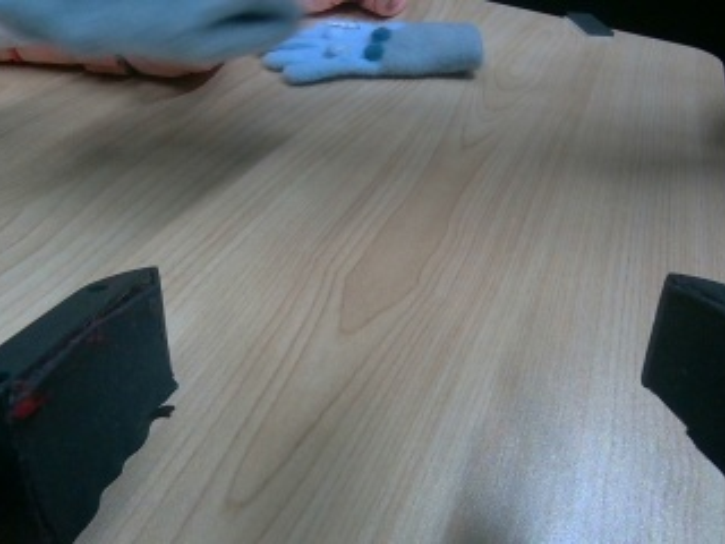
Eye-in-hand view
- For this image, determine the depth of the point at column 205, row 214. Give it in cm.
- 18.8 centimeters
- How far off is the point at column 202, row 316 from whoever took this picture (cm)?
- 15.3 centimeters
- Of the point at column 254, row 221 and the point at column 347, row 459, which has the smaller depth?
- the point at column 347, row 459
